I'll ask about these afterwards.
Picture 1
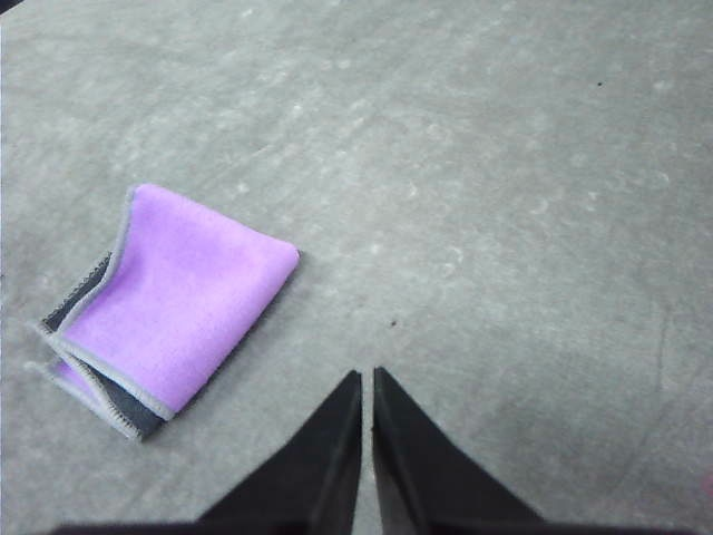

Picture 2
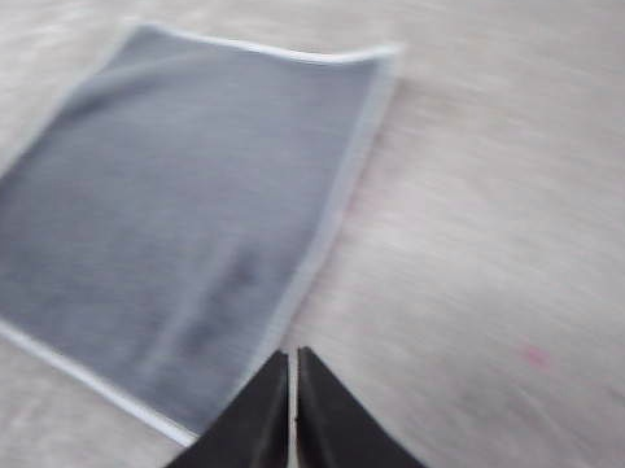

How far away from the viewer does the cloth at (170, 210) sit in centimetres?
35.3

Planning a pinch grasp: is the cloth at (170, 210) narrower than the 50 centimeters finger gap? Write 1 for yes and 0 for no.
1

